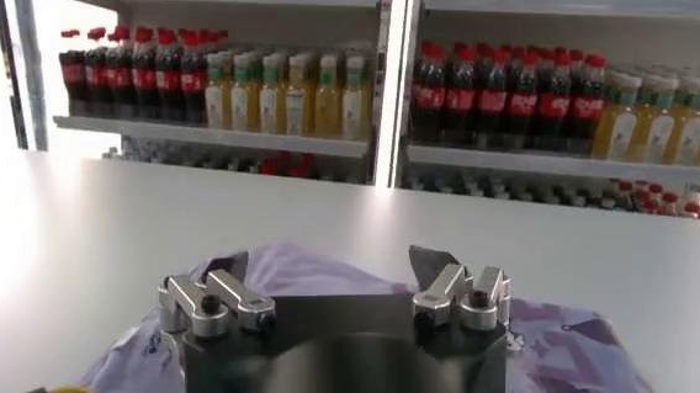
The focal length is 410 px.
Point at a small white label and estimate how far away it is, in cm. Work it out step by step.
Position in the image: (659, 131)
Edge pixels: (650, 161), (665, 116)
Size in the image = sqrt((665 - 650)**2 + (161 - 116)**2) = 47 px
True size ~ 10.4 cm
Depth = focal length * true size / size in the image = 410 * 10.4 / 47 = 90.7 cm
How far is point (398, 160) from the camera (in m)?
0.935
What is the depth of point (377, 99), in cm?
88.6
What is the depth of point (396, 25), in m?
0.823
